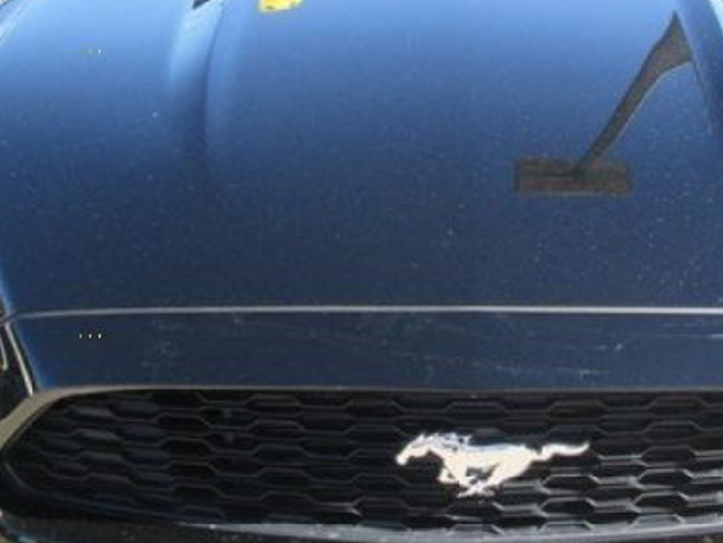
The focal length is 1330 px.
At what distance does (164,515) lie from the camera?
5.71ft

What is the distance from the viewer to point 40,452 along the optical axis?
70.3 inches

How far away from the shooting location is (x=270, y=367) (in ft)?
5.40

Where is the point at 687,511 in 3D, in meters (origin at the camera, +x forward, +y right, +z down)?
(1.67, 0.41, 0.30)

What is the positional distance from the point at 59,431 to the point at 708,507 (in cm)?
84

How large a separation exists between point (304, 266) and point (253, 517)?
33 cm

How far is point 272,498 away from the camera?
1716 millimetres

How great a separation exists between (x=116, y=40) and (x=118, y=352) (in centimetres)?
92

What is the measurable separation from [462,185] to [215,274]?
375mm

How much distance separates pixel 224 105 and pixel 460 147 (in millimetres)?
405

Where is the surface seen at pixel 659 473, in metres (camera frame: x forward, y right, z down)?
(1.67, 0.38, 0.26)

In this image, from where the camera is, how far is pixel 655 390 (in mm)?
1600

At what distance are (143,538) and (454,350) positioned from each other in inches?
18.4

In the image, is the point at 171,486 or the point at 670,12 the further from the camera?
the point at 670,12

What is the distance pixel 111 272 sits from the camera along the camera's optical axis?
1.78 metres

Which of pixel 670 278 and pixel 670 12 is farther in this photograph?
pixel 670 12

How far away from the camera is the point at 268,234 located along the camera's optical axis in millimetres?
1812

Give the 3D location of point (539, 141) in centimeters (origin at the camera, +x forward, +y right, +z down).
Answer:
(198, 27, -19)

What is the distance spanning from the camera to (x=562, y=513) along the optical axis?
5.51ft

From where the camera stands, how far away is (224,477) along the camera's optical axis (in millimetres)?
1721
